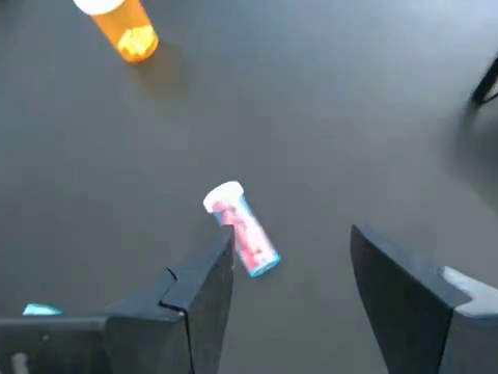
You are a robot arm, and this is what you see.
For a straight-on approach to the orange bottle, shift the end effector 13.7 centimetres to the left and 9.1 centimetres up.
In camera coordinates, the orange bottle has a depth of 28.3 centimetres.
